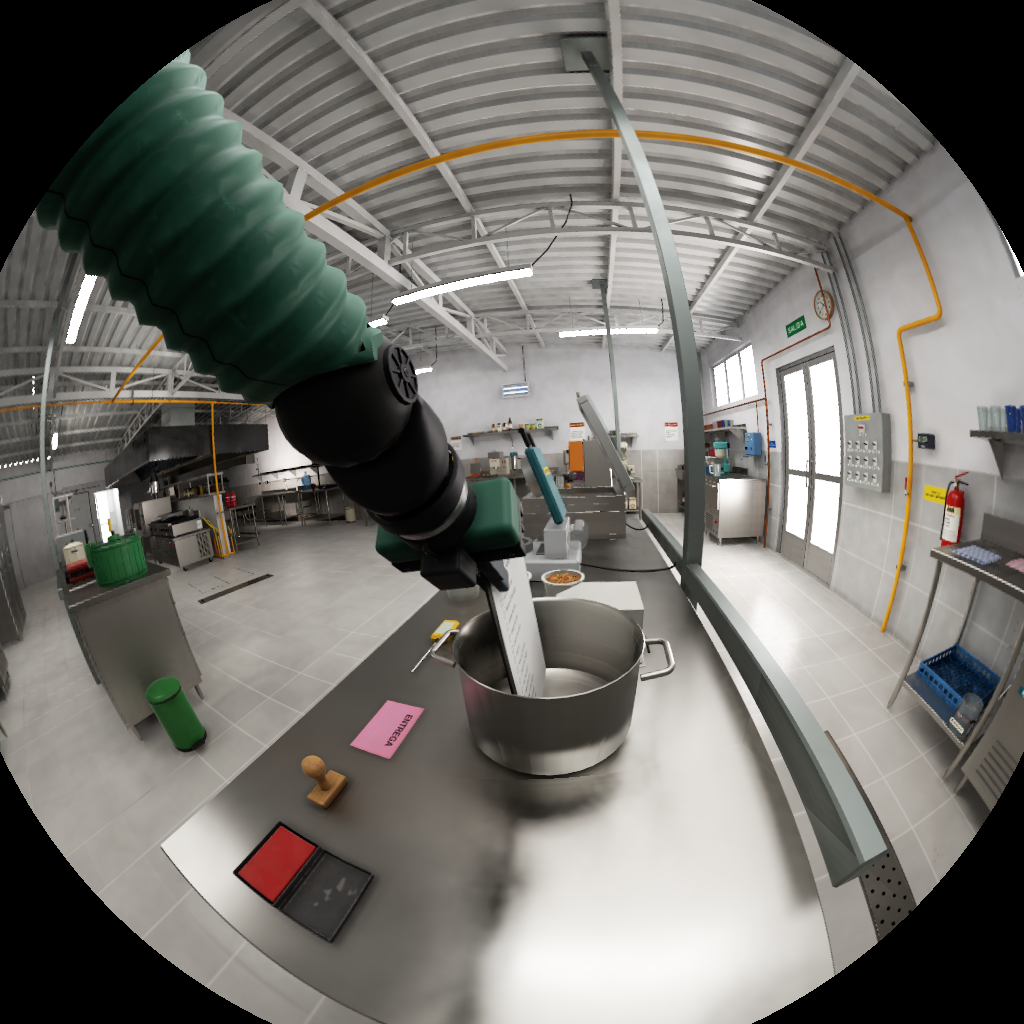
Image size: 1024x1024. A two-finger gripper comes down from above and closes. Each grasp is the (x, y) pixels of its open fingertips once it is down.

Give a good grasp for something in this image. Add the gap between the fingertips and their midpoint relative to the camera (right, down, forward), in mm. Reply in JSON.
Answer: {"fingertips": [[303, 790], [331, 760]], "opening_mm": 64, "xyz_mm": [-249, 337, 293]}

